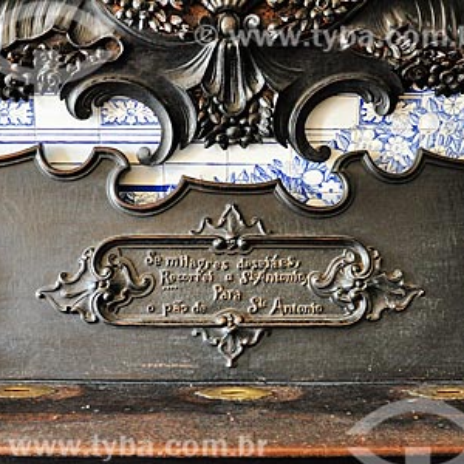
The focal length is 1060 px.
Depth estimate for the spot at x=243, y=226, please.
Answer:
approximately 2.3 m
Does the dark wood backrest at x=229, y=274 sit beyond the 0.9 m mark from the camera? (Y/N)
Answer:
Y
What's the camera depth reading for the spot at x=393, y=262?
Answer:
approximately 2.3 m
